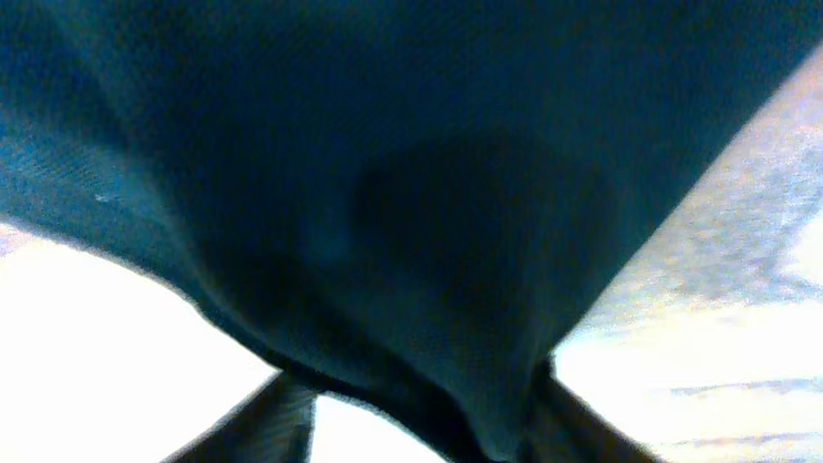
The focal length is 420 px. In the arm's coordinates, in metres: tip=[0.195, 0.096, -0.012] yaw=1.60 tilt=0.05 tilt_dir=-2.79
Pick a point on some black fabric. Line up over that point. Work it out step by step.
Black fabric: at (395, 165)
Where the gripper would land: (407, 371)
Error right in the image ≈ -0.002 m
Error up in the image ≈ 0.050 m
Image right, in the arm's axes = (cos(yaw), sin(yaw)) = (cos(1.60), sin(1.60)) = (-0.029, 1.000)
Image up, in the arm's axes = (-sin(yaw), cos(yaw)) = (-1.000, -0.029)
Move = error right · image right + error up · image up = -0.002 · (-0.029, 1.000) + 0.050 · (-1.000, -0.029) = (-0.050, -0.003) m
Goal = tip + move = (0.195, 0.096) + (-0.050, -0.003) = (0.145, 0.093) m
Length of the move = √((-0.050)² + (-0.003)²) = 0.050 m
Already lined up (within 0.02 m)? 0.050 ≥ 0.02, so no
